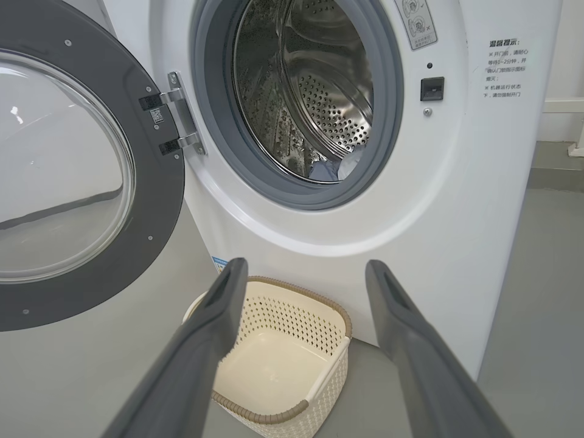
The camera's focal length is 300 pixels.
distance from camera to the spot at pixel [77, 159]: 0.40 meters
camera depth of the spot at pixel [199, 272]: 0.87 meters
Euclidean distance the spot at pixel [140, 330] to the spot at pixel [293, 35]: 0.75 meters
the spot at pixel [398, 158] vs the spot at pixel [266, 335] nearer: the spot at pixel [398, 158]
nearest to cam (the spot at pixel [140, 330]|the spot at pixel [293, 35]): the spot at pixel [293, 35]
est. distance the spot at pixel [77, 159] to the spot at pixel [266, 335]: 0.46 meters
